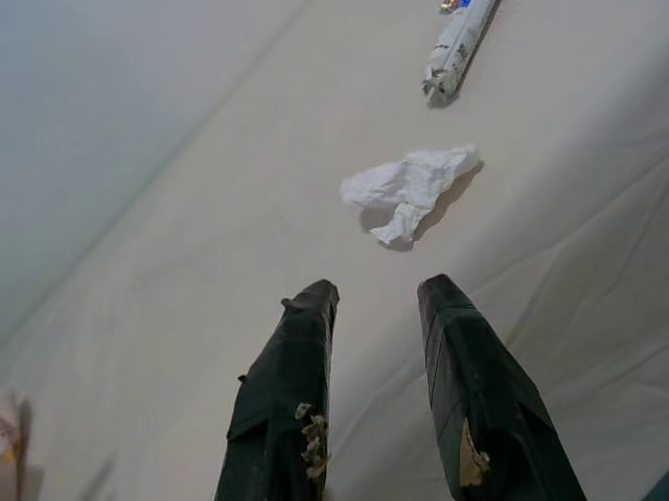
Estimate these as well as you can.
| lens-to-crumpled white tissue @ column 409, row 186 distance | 0.23 metres. |
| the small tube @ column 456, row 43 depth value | 0.29 metres. |
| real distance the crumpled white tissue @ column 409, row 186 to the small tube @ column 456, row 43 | 0.13 metres. |
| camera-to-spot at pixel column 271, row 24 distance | 0.90 metres. |
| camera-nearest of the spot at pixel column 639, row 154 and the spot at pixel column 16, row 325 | The spot at pixel column 639, row 154. |
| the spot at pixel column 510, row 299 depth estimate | 0.21 metres. |
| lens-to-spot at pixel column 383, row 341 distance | 0.21 metres. |
